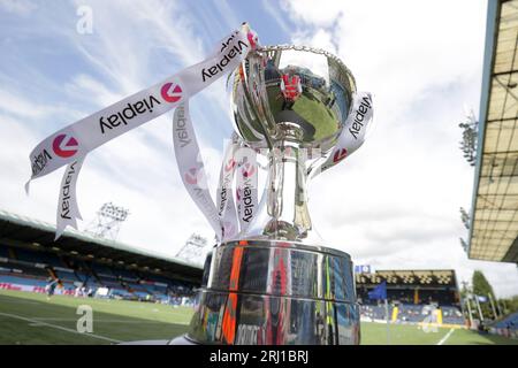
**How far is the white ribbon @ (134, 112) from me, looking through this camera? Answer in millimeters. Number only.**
636

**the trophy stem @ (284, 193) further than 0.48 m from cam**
Yes.

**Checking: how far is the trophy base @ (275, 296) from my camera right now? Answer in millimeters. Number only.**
512

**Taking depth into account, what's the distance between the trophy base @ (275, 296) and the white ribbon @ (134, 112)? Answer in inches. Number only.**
14.5

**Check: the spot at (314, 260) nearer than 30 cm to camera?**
No.

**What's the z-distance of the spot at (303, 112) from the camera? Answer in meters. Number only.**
0.727

